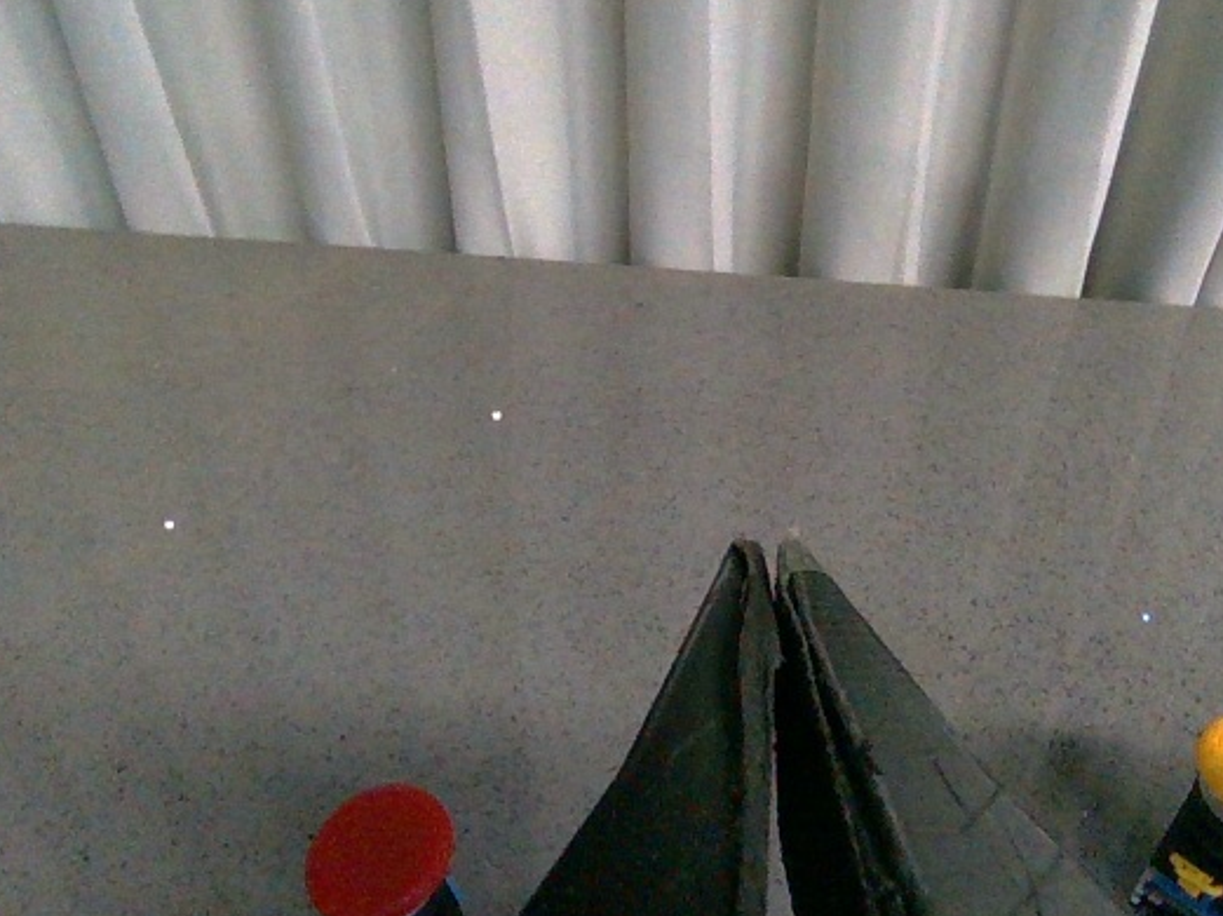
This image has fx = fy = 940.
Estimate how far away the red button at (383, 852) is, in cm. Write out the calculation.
Actual span: about 3.9 cm
Endpoints: (308, 852), (454, 852)
Span in pixels = 454 - 308 = 146 px
Depth = focal length * actual span / span in pixels = 940 * 3.9 / 146 = 25.1 cm
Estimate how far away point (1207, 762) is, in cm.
26.4
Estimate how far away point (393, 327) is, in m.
0.638
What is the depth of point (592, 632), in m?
0.406
